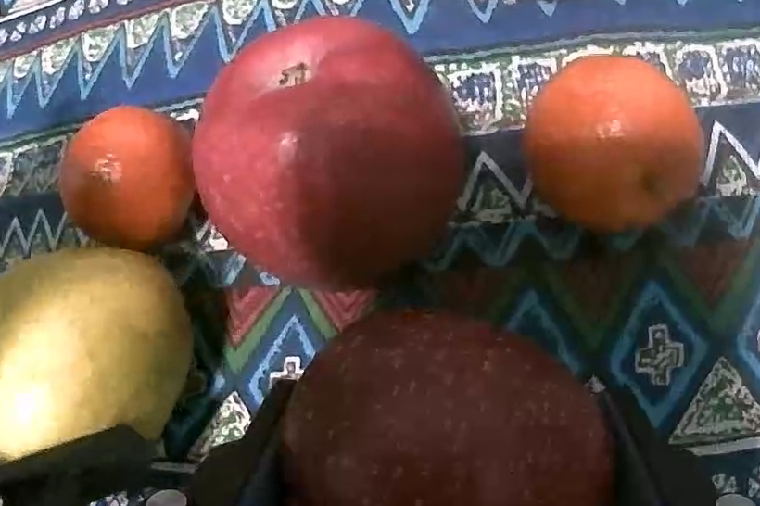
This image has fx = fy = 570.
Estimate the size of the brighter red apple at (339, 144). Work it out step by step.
Physical size ~ 6.3 cm
Edges: (236, 248), (423, 62)
Size in pixels = sqrt((423 - 236)**2 + (248 - 62)**2) = 264 px
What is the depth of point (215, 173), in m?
0.127
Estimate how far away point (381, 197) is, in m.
0.125
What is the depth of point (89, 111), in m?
0.199
